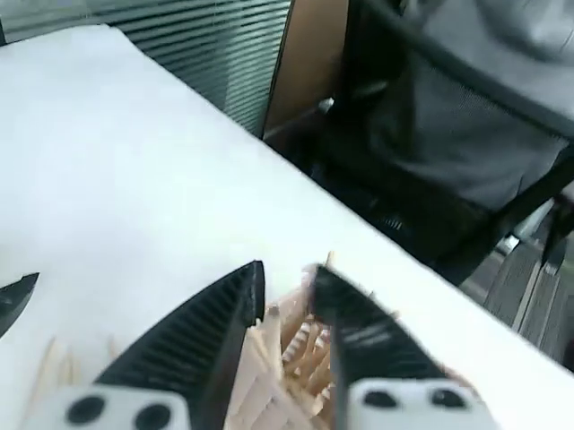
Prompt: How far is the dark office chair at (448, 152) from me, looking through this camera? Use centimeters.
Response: Around 70.5 centimeters

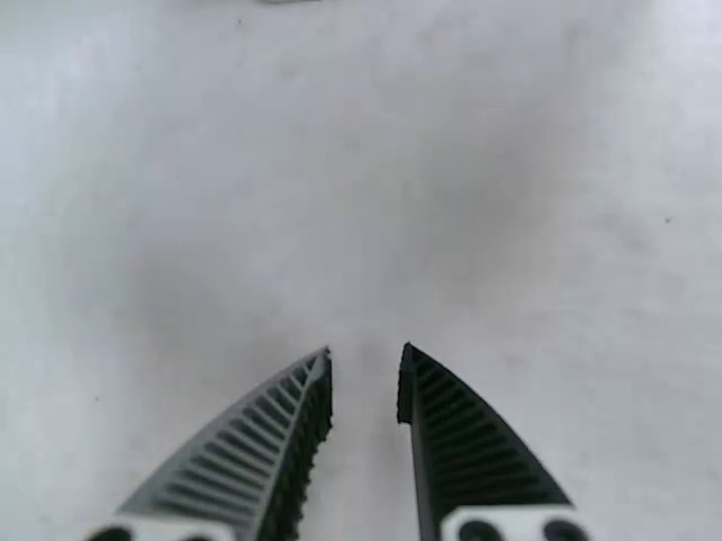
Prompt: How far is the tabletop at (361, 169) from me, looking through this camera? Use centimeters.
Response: Around 16.8 centimeters

